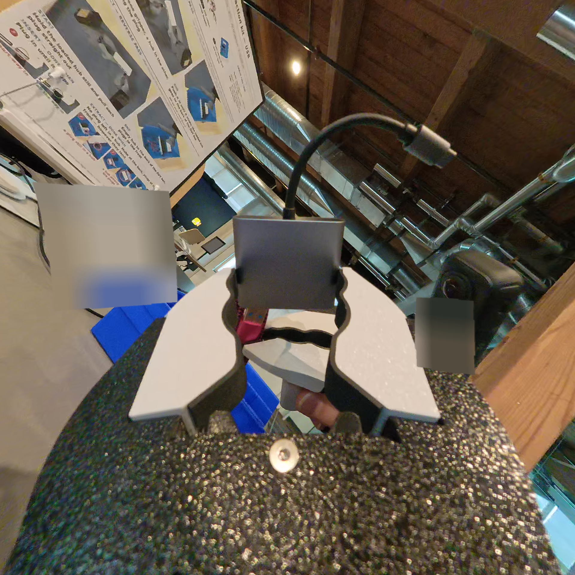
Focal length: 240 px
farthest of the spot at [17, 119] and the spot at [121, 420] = The spot at [17, 119].
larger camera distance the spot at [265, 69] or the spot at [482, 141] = The spot at [265, 69].
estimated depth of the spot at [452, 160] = 2.467 meters.
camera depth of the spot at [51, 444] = 0.192 meters.
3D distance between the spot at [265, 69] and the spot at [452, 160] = 2.799 meters.
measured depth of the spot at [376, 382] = 0.068 meters.
